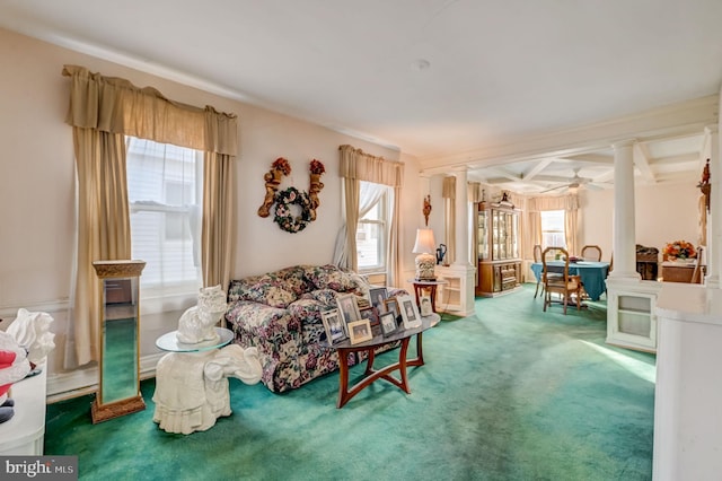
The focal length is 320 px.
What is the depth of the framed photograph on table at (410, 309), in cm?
263.5
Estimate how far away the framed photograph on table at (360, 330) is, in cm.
230.7
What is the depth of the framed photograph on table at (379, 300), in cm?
254.6
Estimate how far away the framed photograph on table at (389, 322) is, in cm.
247.4
